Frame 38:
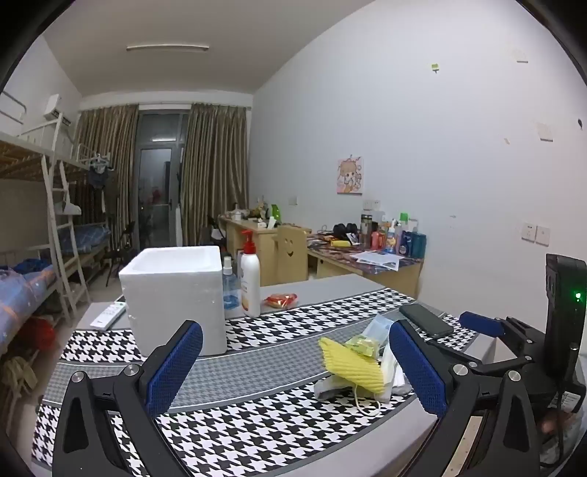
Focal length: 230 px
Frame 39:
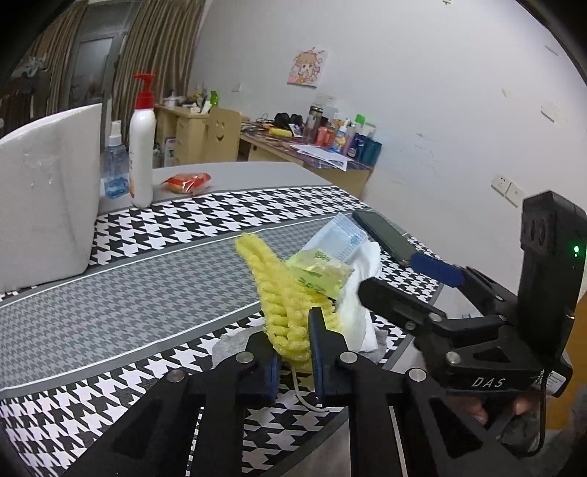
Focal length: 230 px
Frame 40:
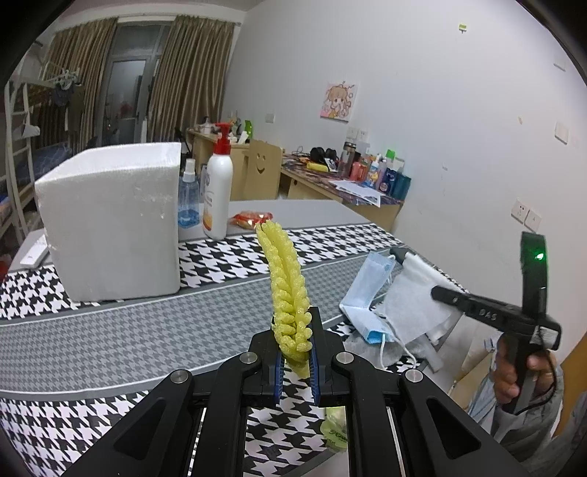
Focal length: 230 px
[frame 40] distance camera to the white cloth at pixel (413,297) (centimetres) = 24.0
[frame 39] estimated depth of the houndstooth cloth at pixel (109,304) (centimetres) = 15.2
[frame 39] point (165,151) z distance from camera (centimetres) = 196.4
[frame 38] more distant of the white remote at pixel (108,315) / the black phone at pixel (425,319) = black phone
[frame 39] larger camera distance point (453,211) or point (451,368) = point (453,211)
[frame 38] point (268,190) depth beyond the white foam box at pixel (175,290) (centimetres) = 280.6
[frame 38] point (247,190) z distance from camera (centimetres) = 388.6
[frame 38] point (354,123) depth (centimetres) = 159.0
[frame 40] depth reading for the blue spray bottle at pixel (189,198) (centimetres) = 37.2
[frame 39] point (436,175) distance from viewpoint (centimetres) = 90.3
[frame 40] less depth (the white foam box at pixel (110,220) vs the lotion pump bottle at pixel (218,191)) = white foam box
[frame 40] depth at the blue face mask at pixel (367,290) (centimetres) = 29.8
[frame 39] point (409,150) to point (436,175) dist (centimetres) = 18.7
